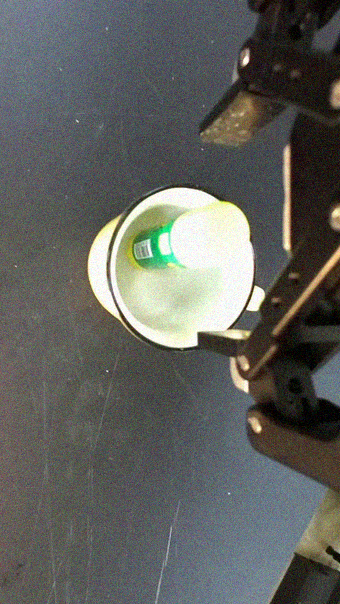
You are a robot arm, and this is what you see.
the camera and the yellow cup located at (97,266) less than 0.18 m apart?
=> no
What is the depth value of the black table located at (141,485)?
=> 0.299 m
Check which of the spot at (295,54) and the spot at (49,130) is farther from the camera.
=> the spot at (49,130)
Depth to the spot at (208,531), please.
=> 0.334 m
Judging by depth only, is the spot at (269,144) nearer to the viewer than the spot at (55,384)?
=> no
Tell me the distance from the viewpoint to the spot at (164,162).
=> 0.277 m
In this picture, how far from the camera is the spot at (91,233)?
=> 0.259 m
